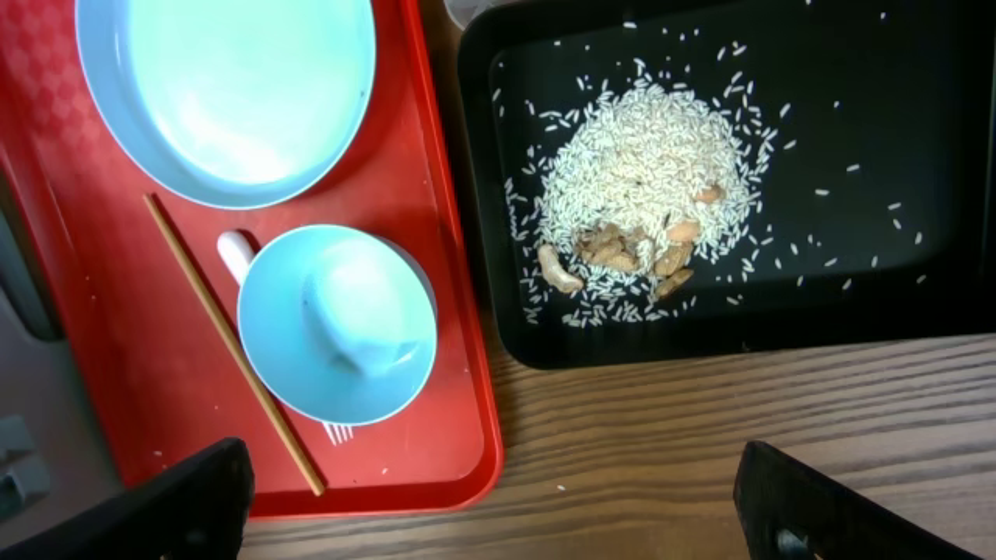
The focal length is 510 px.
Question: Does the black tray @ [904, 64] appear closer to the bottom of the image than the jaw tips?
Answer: no

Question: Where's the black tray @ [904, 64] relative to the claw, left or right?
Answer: right

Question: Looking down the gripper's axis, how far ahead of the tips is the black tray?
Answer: 7.9 inches

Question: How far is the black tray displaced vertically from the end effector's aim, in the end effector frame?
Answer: up: 2.6 inches

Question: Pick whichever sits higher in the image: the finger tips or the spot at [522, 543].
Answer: the finger tips

